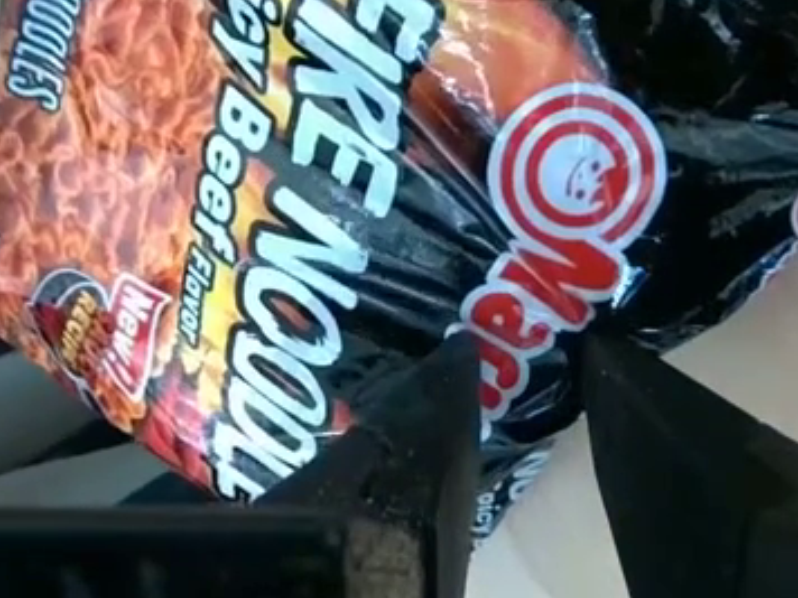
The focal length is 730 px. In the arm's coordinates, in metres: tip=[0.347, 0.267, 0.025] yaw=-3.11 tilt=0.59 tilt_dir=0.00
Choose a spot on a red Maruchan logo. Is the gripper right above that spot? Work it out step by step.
Red Maruchan logo: at (574, 189)
Going straight down, the gripper lands at: (530, 357)
Error right in the picture ≈ 0.006 m
Error up in the picture ≈ 0.028 m
Picture right, in the arm's axes = (cos(yaw), sin(yaw)) = (cos(-3.11), sin(-3.11)) = (-1.000, -0.032)
Picture up, in the arm's axes = (-sin(yaw), cos(yaw)) = (0.032, -1.000)
Move = error right · picture right + error up · picture up = 0.006 · (-1.000, -0.032) + 0.028 · (0.032, -1.000) = (-0.005, -0.028) m
New position = tip + move = (0.347, 0.267) + (-0.005, -0.028) = (0.342, 0.239) m
Length of the move = √((-0.005)² + (-0.028)²) = 0.028 m
Lined up (within 0.02 m)? 0.028 ≥ 0.02, so no
